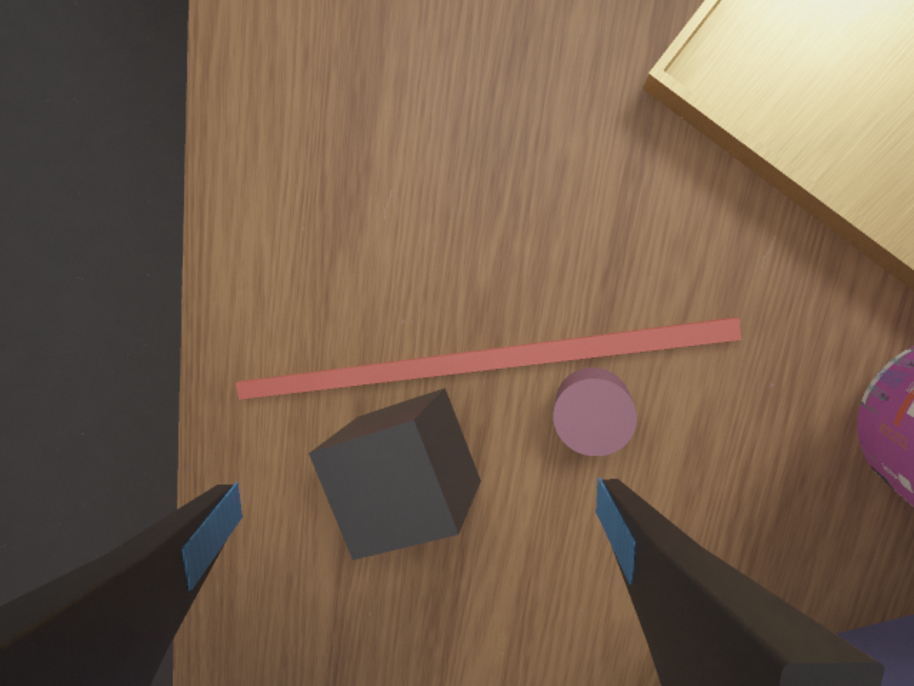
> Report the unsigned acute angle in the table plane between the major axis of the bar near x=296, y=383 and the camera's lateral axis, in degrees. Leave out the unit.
10
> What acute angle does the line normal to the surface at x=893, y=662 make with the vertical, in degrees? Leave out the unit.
90
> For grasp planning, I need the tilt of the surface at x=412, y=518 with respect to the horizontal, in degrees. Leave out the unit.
0
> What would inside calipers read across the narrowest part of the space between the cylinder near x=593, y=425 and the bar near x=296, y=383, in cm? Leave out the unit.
0.5
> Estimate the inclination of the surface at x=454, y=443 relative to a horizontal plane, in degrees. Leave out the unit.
90
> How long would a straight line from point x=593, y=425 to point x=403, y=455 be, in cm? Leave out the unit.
8.2
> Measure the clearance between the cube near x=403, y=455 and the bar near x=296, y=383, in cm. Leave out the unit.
0.7
